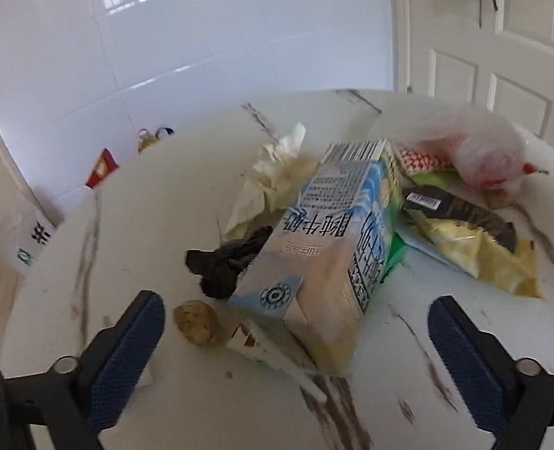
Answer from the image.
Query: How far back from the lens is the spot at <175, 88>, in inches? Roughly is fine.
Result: The camera is 41 in from the spot at <175, 88>.
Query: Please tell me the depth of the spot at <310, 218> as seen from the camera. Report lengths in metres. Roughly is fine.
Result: Somewhere near 0.16 m.
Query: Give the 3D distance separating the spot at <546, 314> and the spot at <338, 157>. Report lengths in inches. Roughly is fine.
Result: Just about 6 in.
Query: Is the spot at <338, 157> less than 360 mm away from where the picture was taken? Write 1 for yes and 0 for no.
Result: 1
